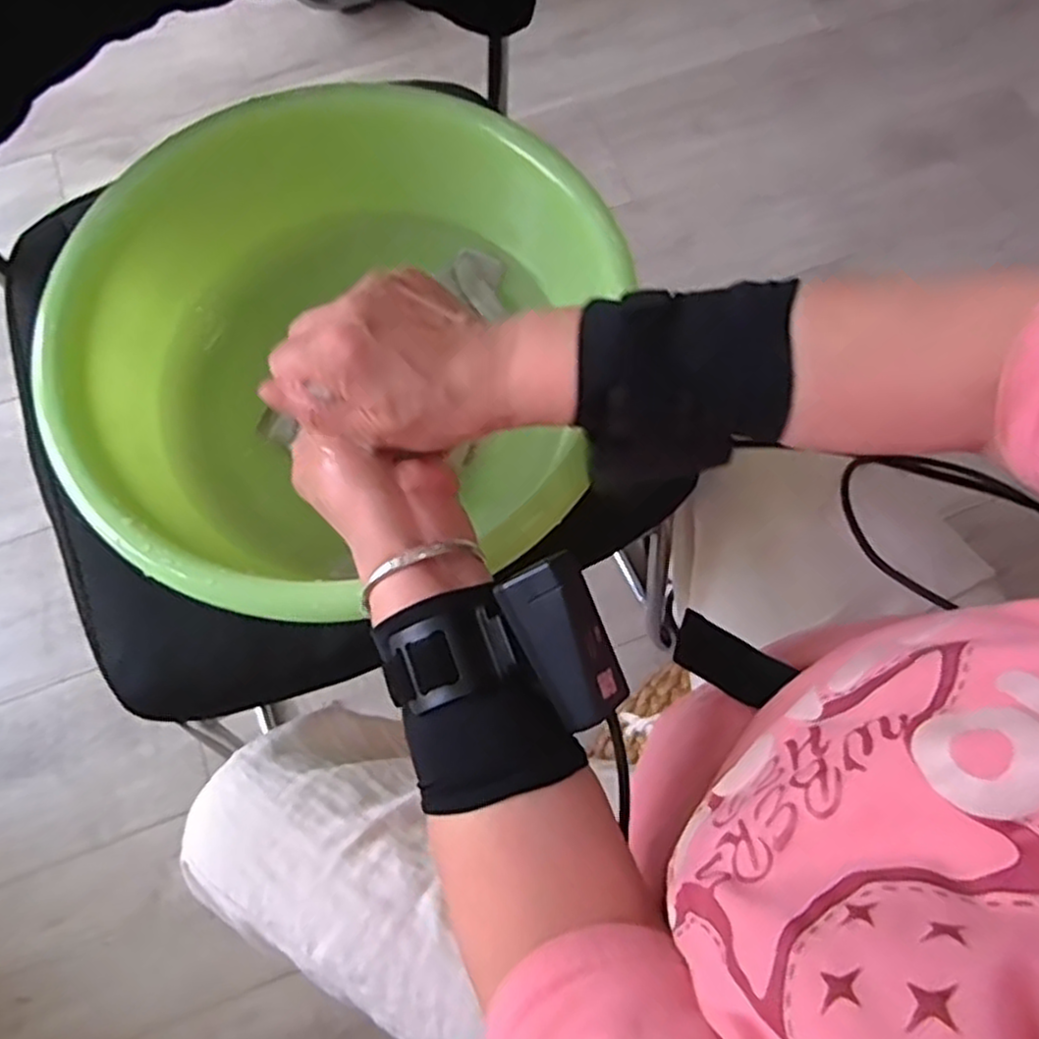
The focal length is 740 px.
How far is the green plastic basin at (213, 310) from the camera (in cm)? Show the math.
Endpoints: (45, 283), (635, 283)
Actual size: about 37.4 cm
Size in pixels = 635 - 45 = 590 px
Depth = focal length * actual size / size in pixels = 740 * 37.4 / 590 = 46.9 cm
